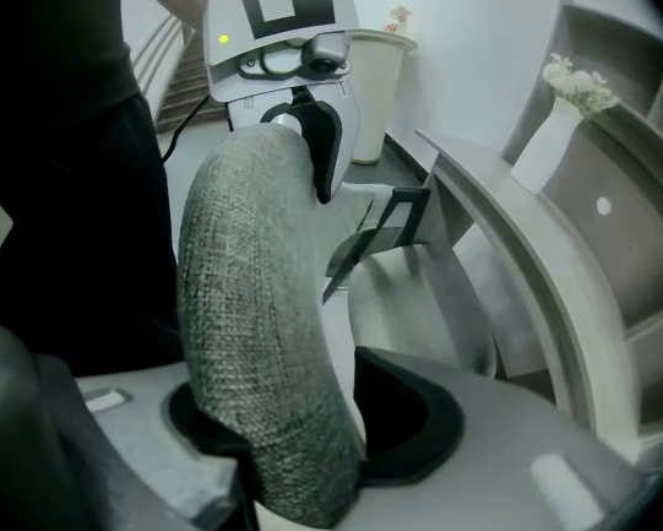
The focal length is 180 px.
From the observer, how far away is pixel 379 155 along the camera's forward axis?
1.130 metres

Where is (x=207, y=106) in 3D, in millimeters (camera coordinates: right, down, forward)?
(-1418, -1860, 1436)

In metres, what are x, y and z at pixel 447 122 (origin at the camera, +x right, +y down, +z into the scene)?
(0.641, -0.752, 0.747)

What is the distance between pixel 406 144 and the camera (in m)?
1.124

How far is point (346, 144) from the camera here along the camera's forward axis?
15.2 cm

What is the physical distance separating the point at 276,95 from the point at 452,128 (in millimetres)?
1092

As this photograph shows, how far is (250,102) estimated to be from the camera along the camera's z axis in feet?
0.348

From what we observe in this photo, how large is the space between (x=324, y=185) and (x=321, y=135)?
0.162ft

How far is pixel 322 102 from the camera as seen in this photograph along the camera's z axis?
0.126 m

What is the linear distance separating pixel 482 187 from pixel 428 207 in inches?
11.66

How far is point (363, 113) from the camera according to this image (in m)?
0.884

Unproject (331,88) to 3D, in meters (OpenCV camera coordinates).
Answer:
(0.003, -0.153, 0.122)

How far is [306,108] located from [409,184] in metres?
1.096

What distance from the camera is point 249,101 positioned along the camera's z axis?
0.345ft

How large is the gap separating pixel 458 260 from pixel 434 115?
0.850m

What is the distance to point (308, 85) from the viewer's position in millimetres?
115

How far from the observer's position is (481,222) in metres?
0.327
